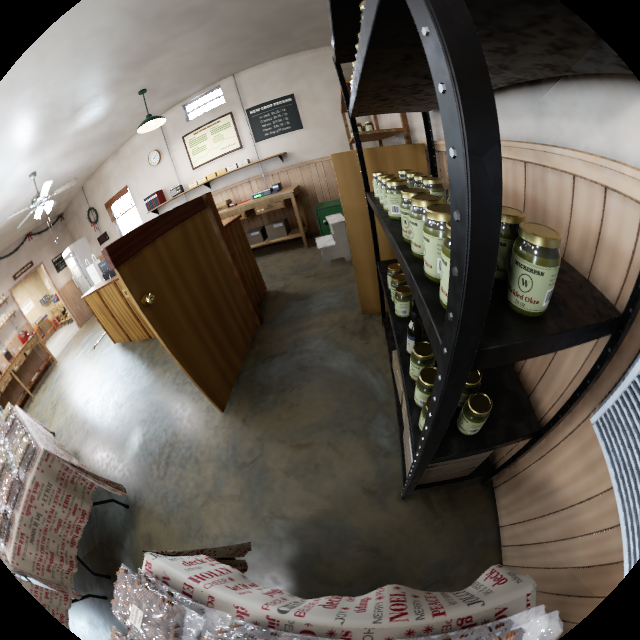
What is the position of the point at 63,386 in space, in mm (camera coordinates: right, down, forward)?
(-4210, 1092, 2205)

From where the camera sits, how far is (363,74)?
33.0cm

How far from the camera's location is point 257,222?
3670mm

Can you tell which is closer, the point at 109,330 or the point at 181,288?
the point at 181,288

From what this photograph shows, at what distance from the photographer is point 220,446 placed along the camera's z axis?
124.7 cm

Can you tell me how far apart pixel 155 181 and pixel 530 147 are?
16.350ft

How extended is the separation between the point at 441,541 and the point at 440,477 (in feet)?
1.107

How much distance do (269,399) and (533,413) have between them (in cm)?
140.6

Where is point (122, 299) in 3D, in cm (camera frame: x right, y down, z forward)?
(-232.0, -24.1, 215.3)

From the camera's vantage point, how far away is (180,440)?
1.312 meters

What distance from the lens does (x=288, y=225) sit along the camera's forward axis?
3.496m

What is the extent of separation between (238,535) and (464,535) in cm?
105.0

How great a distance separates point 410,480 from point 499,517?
64.6cm

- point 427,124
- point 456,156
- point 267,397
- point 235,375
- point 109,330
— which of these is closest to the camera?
point 456,156

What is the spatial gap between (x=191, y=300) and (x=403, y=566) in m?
1.738

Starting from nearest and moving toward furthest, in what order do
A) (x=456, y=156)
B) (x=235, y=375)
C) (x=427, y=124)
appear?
1. (x=456, y=156)
2. (x=427, y=124)
3. (x=235, y=375)

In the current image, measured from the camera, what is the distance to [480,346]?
0.255 m

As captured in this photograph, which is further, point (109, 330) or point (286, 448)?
point (109, 330)

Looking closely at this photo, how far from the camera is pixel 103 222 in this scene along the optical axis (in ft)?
11.811

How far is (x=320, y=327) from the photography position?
192.7 centimetres

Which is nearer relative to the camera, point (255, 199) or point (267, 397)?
point (267, 397)

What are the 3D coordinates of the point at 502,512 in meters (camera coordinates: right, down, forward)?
(0.777, 0.820, 0.571)

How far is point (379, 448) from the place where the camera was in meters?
1.067
